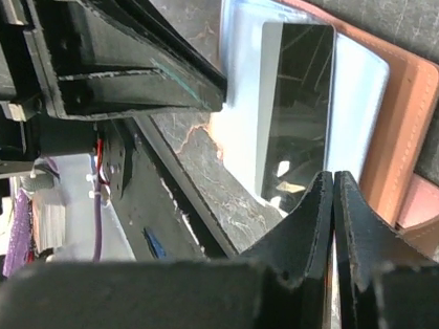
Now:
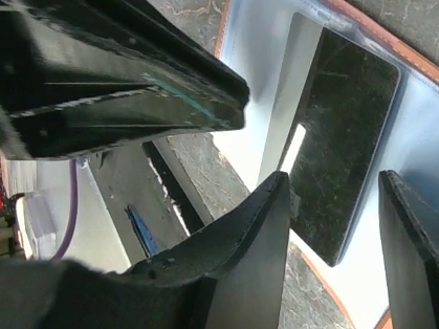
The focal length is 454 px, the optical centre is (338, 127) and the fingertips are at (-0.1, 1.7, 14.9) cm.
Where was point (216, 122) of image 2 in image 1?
[200, 103]
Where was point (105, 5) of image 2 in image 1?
[132, 12]
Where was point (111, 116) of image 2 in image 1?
[125, 95]
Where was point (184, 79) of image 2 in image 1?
[178, 64]
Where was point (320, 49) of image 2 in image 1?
[282, 43]
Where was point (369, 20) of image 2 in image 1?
[315, 8]
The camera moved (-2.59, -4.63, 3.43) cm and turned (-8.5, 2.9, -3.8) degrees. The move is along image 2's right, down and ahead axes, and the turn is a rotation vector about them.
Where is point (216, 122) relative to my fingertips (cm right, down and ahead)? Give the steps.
Same point in image 1: (200, 103)
Lens distortion: small
Without the rotation = (200, 103) rotated by (8.5, -2.9, 3.8) degrees = (176, 23)
Shift in y = 23 - 122 = -99 px
Pixels from centre = 23 - 127 = -104 px
Depth = (focal length · move down - pixels from centre · move ahead) / shift = (454 · (-4.63) - (-104) · 3.43) / (-99) = (-2102.02 - (-356.72)) / (-99) = -1745.3 / (-99) = 17.6 cm
Right of the camera = (x - centre x) · depth / focal length = (216 - 338) · 17.6 / 454 = -4.7 cm
Down from the camera = (y - centre y) · depth / focal length = (122 - 127) · 17.6 / 454 = -0.2 cm
From the fingertips = (right, down, depth) - fingertips = (-4.7, -0.2, 17.6) - (-0.1, 1.7, 14.9) = (-4.6, -1.9, 2.7) cm
Between the fingers? no
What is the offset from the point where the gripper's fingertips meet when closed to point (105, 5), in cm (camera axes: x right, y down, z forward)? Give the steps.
Same point in image 1: (132, 12)
Lens distortion: small
Without the rotation = (132, 12) rotated by (8.5, -2.9, 3.8) degrees = (103, -83)
Shift in y = -83 - 5 = -88 px
Pixels from centre = -83 - 127 = -210 px
Depth = (focal length · move down - pixels from centre · move ahead) / shift = (454 · (-4.63) - (-210) · 3.43) / (-88) = (-2102.02 - (-720.3)) / (-88) = -1381.72 / (-88) = 15.7 cm
Right of the camera = (x - centre x) · depth / focal length = (105 - 338) · 15.7 / 454 = -8.1 cm
Down from the camera = (y - centre y) · depth / focal length = (5 - 127) · 15.7 / 454 = -4.2 cm
From the fingertips = (right, down, depth) - fingertips = (-8.1, -4.2, 15.7) - (-0.1, 1.7, 14.9) = (-8.0, -5.9, 0.8) cm
Between the fingers? no
